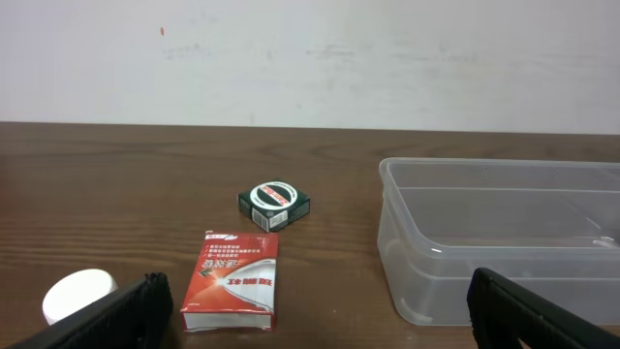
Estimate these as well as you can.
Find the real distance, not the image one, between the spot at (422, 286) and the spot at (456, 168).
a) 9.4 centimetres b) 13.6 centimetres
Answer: b
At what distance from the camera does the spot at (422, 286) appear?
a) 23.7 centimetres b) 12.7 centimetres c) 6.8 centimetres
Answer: a
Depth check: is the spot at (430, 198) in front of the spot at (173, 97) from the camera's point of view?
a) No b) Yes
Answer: b
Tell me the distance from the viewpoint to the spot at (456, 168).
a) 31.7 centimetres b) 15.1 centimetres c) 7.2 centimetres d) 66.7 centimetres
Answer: a
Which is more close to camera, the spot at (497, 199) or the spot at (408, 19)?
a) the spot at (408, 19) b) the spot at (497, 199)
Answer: b
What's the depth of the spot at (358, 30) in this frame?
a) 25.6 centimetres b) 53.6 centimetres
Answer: b
